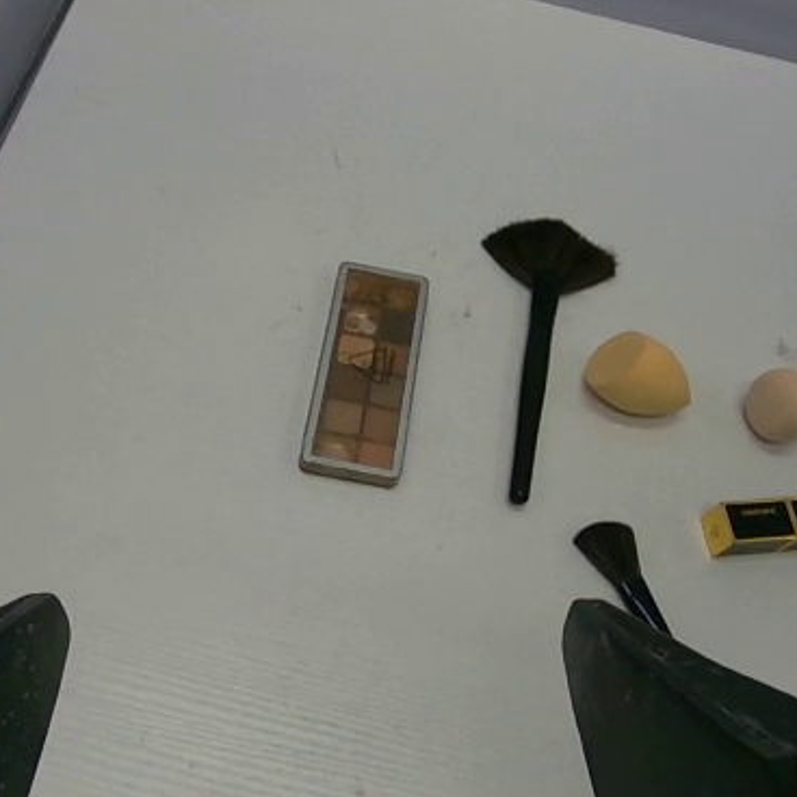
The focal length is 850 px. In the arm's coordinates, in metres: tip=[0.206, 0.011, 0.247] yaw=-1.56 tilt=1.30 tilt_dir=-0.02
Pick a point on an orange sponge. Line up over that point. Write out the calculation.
Orange sponge: pixel (635, 373)
Going straight down, the gripper lands at: (275, 776)
Error right in the picture ≈ 0.177 m
Error up in the picture ≈ 0.197 m
Picture right, in the arm's axes = (cos(yaw), sin(yaw)) = (cos(-1.56), sin(-1.56)) = (0.011, -1.000)
Picture up, in the arm's axes = (-sin(yaw), cos(yaw)) = (1.000, 0.011)
Move = error right × picture right + error up × picture up = 0.177 × (0.011, -1.000) + 0.197 × (1.000, 0.011) = (0.199, -0.175) m
Target = tip + move = (0.206, 0.011) + (0.199, -0.175) = (0.405, -0.164) m
Distance to move = √(0.199² + (-0.175)²) = 0.265 m
Lined up already (within 0.02 m)? 0.265 ≥ 0.02, so no
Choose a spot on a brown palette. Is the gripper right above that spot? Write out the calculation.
Brown palette: pixel (367, 371)
Going straight down, the gripper lands at: (275, 776)
Error right in the picture ≈ 0.041 m
Error up in the picture ≈ 0.207 m
Picture right, in the arm's axes = (cos(yaw), sin(yaw)) = (cos(-1.56), sin(-1.56)) = (0.011, -1.000)
Picture up, in the arm's axes = (-sin(yaw), cos(yaw)) = (1.000, 0.011)
Move = error right × picture right + error up × picture up = 0.041 × (0.011, -1.000) + 0.207 × (1.000, 0.011) = (0.207, -0.039) m
Target = tip + move = (0.206, 0.011) + (0.207, -0.039) = (0.413, -0.028) m
Distance to move = √(0.207² + (-0.039)²) = 0.211 m
Lined up (within 0.02 m)? 0.211 ≥ 0.02, so no
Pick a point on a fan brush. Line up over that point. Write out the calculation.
Fan brush: pixel (533, 351)
Going straight down, the gripper lands at: (275, 776)
Error right in the picture ≈ 0.132 m
Error up in the picture ≈ 0.223 m
Picture right, in the arm's axes = (cos(yaw), sin(yaw)) = (cos(-1.56), sin(-1.56)) = (0.011, -1.000)
Picture up, in the arm's axes = (-sin(yaw), cos(yaw)) = (1.000, 0.011)
Move = error right × picture right + error up × picture up = 0.132 × (0.011, -1.000) + 0.223 × (1.000, 0.011) = (0.224, -0.130) m
Target = tip + move = (0.206, 0.011) + (0.224, -0.130) = (0.430, -0.119) m
Distance to move = √(0.224² + (-0.130)²) = 0.259 m
Lined up already (within 0.02 m)? 0.259 ≥ 0.02, so no
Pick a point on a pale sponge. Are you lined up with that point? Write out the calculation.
Pale sponge: pixel (793, 406)
Going straight down, the gripper lands at: (275, 776)
Error right in the picture ≈ 0.262 m
Error up in the picture ≈ 0.184 m
Picture right, in the arm's axes = (cos(yaw), sin(yaw)) = (cos(-1.56), sin(-1.56)) = (0.011, -1.000)
Picture up, in the arm's axes = (-sin(yaw), cos(yaw)) = (1.000, 0.011)
Move = error right × picture right + error up × picture up = 0.262 × (0.011, -1.000) + 0.184 × (1.000, 0.011) = (0.187, -0.260) m
Target = tip + move = (0.206, 0.011) + (0.187, -0.260) = (0.393, -0.249) m
Distance to move = √(0.187² + (-0.260)²) = 0.320 m
Lined up (within 0.02 m)? 0.320 ≥ 0.02, so no
